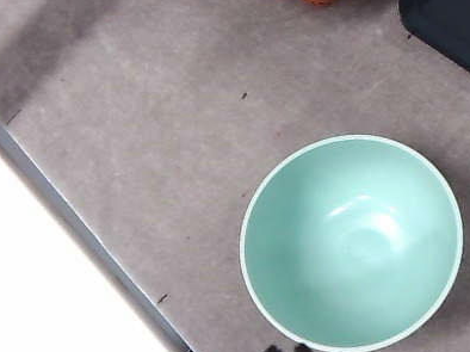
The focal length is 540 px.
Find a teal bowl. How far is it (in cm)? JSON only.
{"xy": [353, 232], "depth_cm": 33.9}
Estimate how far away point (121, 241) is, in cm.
39.5
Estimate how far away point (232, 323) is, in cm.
35.4
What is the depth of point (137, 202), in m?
0.40
